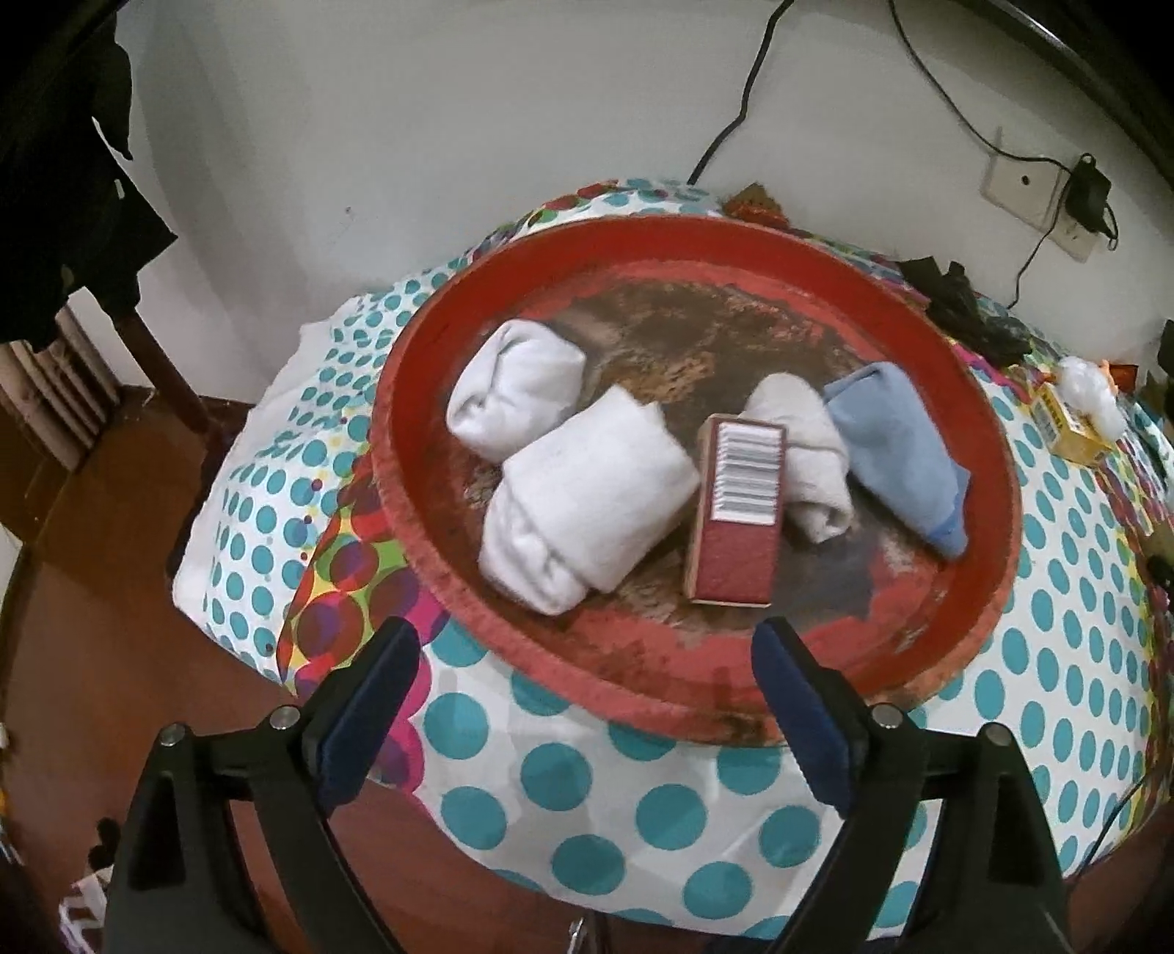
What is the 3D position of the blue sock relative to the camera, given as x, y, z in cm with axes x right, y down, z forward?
(14.0, -1.9, 16.3)
